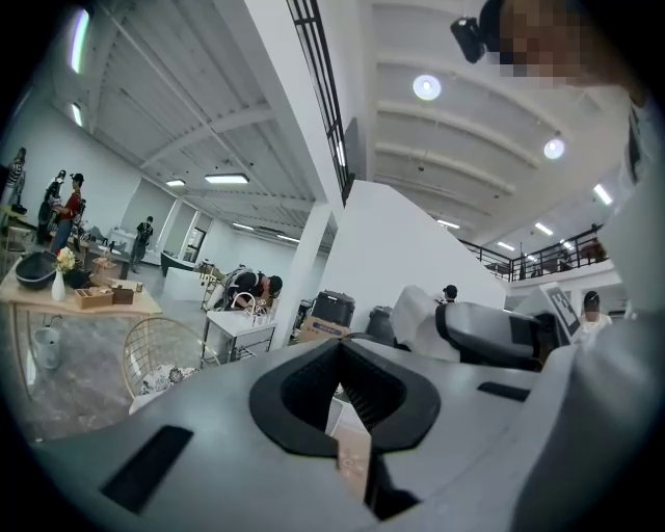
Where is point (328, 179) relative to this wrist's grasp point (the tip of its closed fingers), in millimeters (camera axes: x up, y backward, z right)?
(1216, -1875, -89)

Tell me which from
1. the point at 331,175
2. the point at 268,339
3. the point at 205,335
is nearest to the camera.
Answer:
the point at 205,335

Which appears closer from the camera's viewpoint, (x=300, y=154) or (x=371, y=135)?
(x=300, y=154)

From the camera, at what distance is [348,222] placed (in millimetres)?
3078

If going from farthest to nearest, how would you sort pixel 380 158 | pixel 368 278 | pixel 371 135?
pixel 380 158
pixel 371 135
pixel 368 278

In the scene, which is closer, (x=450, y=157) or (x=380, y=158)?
(x=450, y=157)

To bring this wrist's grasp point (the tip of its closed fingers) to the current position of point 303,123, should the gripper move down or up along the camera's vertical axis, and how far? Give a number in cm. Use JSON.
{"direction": "up", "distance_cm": 128.6}

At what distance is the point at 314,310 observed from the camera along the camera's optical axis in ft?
7.01

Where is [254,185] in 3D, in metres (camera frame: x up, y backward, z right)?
(1.562, -2.713, -1.595)

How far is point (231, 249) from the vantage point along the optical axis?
5.81 metres

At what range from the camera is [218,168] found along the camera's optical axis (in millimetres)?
2305

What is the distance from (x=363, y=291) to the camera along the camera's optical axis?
9.042ft

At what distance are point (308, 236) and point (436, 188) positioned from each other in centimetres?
577.4

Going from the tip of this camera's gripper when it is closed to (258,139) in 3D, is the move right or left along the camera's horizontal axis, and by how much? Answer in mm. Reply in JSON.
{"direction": "left", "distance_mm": 955}

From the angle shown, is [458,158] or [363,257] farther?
[458,158]

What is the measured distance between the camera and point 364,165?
13.510ft

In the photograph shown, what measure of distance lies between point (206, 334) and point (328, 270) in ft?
7.05

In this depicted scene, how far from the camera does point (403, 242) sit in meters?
2.84

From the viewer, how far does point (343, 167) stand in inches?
112.80

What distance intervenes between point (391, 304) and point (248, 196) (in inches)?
147.68

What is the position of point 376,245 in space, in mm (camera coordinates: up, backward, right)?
(352, -2895, 790)

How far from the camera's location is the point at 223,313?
144.0cm

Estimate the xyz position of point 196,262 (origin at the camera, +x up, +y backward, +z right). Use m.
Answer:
(0.076, -5.007, -5.419)

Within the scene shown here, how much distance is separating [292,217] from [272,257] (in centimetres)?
218.8

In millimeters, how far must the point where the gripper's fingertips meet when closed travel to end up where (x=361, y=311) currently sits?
2728

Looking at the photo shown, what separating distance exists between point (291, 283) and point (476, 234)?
8820 mm

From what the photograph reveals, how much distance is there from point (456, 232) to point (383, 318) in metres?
7.57
